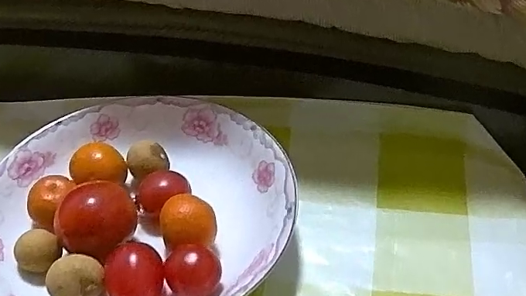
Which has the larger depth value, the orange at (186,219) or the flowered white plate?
Farther: the flowered white plate
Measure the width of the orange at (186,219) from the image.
1.1 inches wide.
